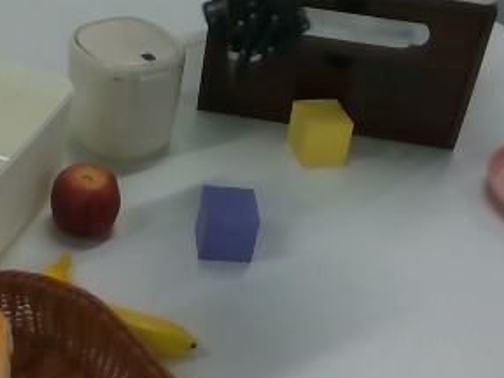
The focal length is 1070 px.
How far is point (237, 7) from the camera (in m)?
1.167
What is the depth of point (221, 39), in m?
1.197
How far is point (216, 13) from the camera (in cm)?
117.7
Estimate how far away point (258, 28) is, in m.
1.194
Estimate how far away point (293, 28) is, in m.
1.203
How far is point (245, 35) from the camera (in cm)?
119.1
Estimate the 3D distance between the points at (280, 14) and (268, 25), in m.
0.018
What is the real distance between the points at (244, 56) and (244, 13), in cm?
6.6
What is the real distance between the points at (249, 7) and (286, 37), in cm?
6.6
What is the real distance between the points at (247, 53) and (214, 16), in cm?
7.9
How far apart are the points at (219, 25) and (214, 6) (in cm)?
2.2
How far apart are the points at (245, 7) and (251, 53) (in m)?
0.074
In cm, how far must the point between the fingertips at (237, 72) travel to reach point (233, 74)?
1.4
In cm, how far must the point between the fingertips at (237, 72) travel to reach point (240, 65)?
2.3
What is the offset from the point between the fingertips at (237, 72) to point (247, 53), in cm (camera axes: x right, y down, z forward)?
1.0, -2.0, -2.8
